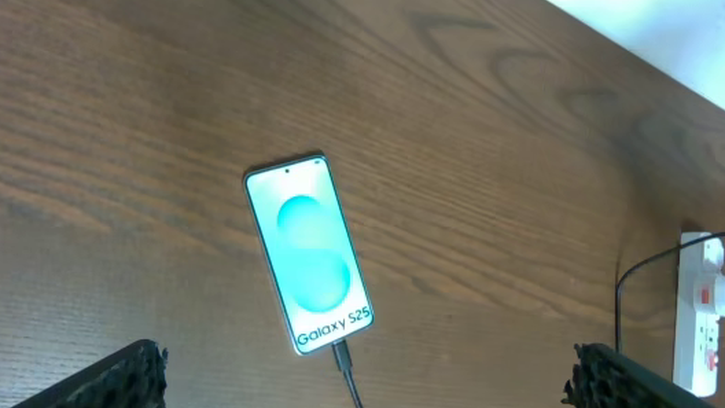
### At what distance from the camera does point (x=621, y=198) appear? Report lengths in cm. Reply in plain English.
It's roughly 54.1 cm from the lens.

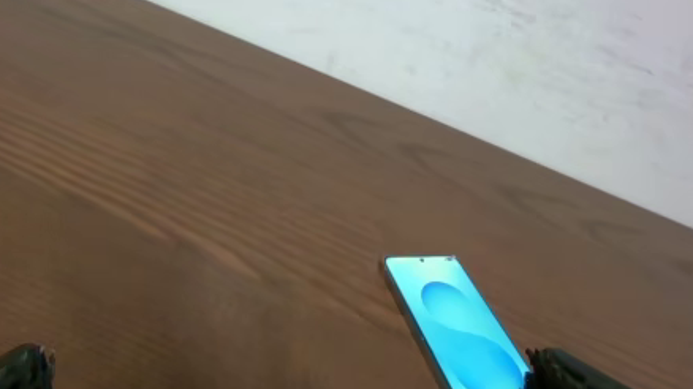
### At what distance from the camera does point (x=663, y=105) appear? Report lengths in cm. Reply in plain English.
It's roughly 59.3 cm from the lens.

